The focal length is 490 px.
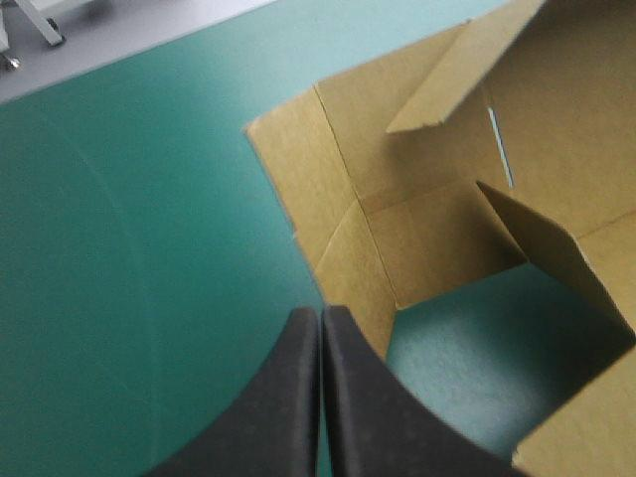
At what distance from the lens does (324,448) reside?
0.376 metres

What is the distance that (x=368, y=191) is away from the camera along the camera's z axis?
0.371 m

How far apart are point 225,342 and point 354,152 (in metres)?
0.207

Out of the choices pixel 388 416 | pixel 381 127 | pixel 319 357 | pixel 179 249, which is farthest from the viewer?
pixel 179 249

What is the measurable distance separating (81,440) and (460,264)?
0.346 m

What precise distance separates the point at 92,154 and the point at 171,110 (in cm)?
10.3

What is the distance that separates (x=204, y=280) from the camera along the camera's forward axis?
46.7 cm

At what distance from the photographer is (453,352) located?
396 mm

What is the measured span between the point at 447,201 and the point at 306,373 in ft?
1.038

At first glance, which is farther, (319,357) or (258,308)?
(258,308)

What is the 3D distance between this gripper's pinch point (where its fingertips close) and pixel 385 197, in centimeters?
26.5

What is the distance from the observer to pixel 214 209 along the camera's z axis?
19.96 inches

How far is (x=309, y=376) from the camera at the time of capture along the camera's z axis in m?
0.090

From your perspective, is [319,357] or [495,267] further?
[495,267]

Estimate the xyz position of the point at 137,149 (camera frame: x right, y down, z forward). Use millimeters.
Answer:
(-202, -74, 566)

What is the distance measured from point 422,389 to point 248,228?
0.718 feet

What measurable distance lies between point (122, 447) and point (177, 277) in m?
0.149

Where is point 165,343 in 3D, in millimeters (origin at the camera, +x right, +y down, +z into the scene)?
(-133, 116, 442)

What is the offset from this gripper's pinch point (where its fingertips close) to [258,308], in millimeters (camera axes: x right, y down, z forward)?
(-51, 54, 323)

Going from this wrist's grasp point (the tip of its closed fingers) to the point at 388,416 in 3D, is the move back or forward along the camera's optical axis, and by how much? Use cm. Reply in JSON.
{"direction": "back", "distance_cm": 4.8}

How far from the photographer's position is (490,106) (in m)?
0.351

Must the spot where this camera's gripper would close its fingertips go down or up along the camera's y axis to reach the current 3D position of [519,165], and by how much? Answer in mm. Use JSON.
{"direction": "up", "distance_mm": 68}

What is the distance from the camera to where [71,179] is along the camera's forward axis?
56.3 centimetres

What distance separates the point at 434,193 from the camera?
1.244ft

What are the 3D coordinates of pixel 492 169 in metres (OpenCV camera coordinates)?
(0.135, -0.034, 0.372)

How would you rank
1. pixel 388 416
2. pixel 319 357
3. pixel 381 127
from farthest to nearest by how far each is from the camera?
pixel 381 127, pixel 319 357, pixel 388 416

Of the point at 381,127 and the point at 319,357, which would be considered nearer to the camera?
the point at 319,357
